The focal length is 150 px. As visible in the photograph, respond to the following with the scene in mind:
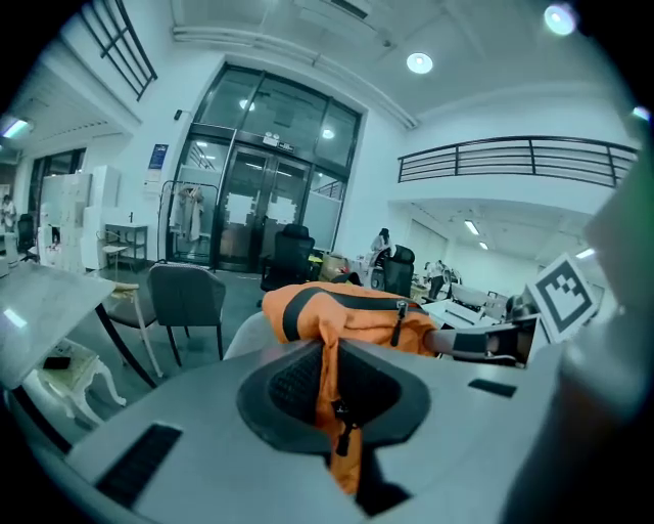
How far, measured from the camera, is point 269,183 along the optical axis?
9.200ft

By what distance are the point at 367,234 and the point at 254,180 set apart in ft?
8.970

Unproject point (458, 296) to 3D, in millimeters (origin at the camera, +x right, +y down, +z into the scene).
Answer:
(943, 246, 893)

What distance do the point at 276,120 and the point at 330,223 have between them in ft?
8.661

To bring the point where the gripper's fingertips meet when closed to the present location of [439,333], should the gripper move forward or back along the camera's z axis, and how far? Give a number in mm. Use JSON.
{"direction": "forward", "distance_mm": 40}

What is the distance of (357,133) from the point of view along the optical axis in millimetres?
3319

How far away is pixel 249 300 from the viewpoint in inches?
79.29

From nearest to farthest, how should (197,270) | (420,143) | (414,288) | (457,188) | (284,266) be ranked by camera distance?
(197,270) < (284,266) < (457,188) < (420,143) < (414,288)

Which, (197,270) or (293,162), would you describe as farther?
(293,162)

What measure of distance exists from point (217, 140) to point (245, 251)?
2.286m

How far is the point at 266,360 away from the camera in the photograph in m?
0.066

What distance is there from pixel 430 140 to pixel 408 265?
3.630 metres

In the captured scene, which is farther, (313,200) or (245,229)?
(313,200)

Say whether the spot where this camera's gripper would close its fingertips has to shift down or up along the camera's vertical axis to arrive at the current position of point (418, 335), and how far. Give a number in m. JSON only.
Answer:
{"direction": "down", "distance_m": 0.039}

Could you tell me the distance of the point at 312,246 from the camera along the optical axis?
2.020 m

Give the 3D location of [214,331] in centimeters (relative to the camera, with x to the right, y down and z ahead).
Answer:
(-107.9, 67.0, 123.3)

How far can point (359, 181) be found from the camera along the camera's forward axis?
327.4 centimetres

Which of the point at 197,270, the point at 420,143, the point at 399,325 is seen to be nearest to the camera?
the point at 399,325

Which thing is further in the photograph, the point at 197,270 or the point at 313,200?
the point at 313,200

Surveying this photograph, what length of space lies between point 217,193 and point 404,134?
5.118m

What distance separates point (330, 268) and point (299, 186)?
1853 millimetres

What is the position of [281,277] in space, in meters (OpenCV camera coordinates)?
(-0.537, 0.195, 1.829)

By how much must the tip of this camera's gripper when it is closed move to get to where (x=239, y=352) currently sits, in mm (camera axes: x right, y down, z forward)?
(-270, 223, 287)

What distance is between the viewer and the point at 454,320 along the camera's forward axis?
802 mm

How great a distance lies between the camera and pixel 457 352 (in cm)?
12.3

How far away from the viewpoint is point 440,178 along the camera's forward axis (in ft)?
8.456

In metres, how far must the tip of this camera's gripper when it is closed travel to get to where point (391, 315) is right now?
0.078
